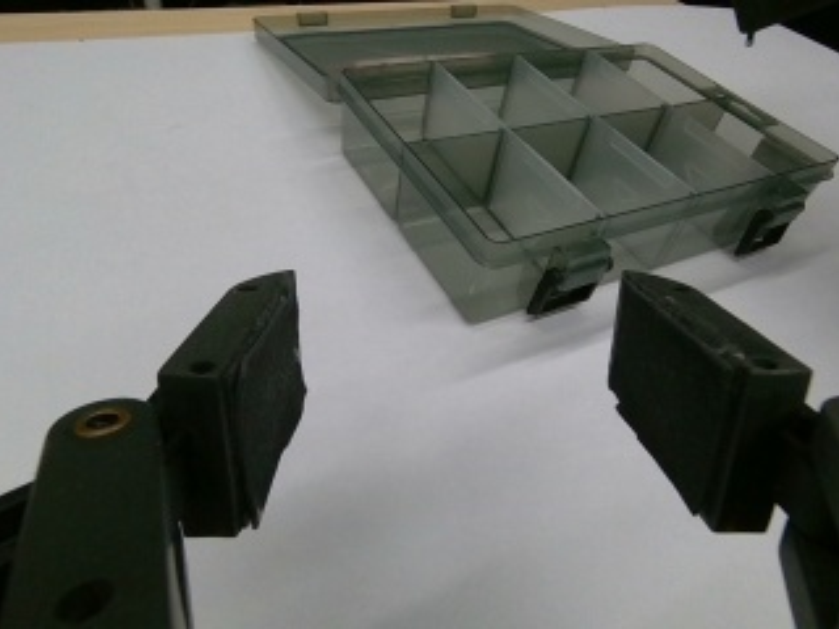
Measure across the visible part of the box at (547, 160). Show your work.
True size ≈ 21.8 cm
Edges: (357, 170), (818, 146)
Size in the image = √((818 - 357)² + (170 - 146)²) = 462 px
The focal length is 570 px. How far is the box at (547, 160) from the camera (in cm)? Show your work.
Depth = focal length × true size / size in the image = 570 × 21.8 / 462 = 26.9 cm
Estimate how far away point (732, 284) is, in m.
0.253
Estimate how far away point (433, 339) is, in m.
0.207
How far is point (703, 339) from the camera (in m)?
0.081
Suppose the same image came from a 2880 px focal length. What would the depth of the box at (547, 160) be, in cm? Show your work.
Depth = focal length × true size / size in the image = 2880 × 21.8 / 462 = 135.9 cm
